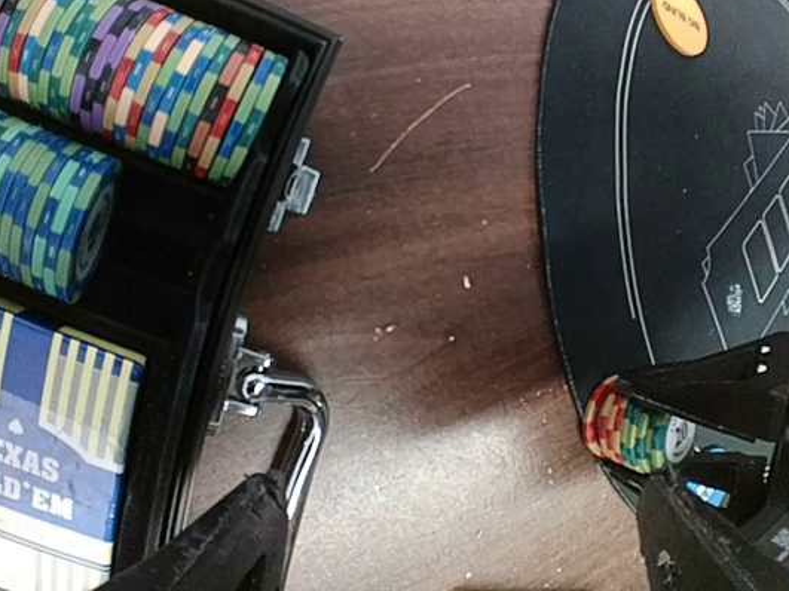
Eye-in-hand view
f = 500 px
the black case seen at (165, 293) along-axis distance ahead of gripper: 0.049 meters
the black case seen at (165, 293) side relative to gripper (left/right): left
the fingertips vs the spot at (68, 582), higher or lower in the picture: higher
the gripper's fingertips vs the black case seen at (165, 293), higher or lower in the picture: lower
